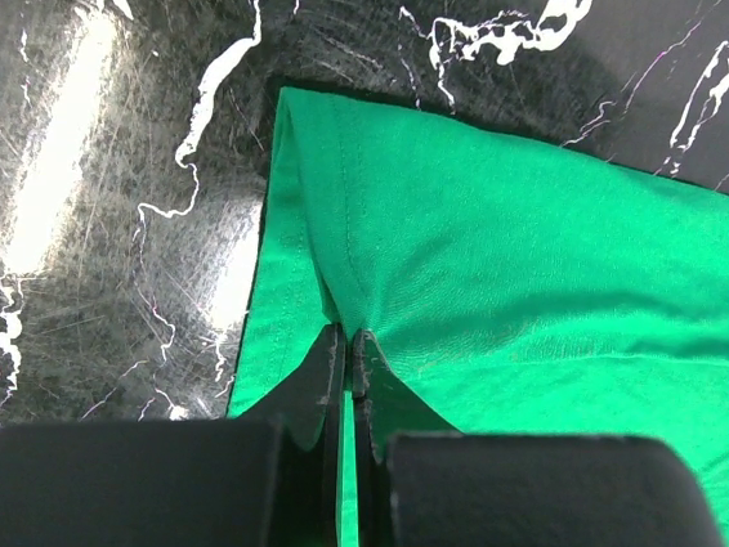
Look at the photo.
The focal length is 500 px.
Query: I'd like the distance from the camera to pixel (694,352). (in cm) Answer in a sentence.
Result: Pixel (694,352) lies at roughly 28.0 cm from the camera.
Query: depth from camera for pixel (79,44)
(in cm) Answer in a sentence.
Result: Pixel (79,44) sits 14.8 cm from the camera.
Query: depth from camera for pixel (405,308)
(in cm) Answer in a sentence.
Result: The distance from the camera to pixel (405,308) is 21.0 cm.
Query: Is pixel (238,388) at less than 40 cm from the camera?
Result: Yes.
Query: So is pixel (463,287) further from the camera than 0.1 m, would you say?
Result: Yes.
